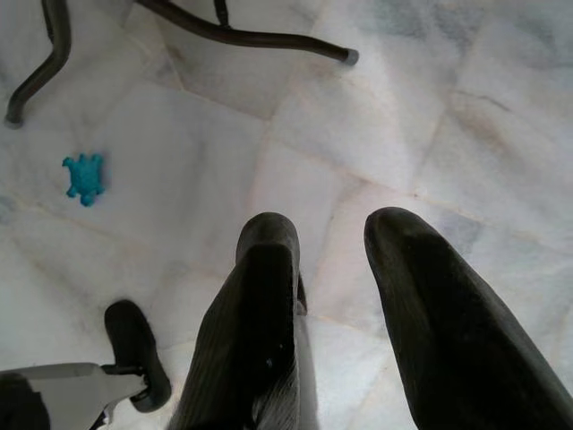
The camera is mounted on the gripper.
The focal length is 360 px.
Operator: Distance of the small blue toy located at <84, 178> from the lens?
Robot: 63.2 cm
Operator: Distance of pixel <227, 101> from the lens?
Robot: 65.1 cm
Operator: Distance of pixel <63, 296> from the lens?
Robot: 65.1 cm
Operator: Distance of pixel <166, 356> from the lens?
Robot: 64.2 cm
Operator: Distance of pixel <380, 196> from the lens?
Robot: 64.0 cm
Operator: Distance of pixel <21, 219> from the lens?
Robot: 65.7 cm
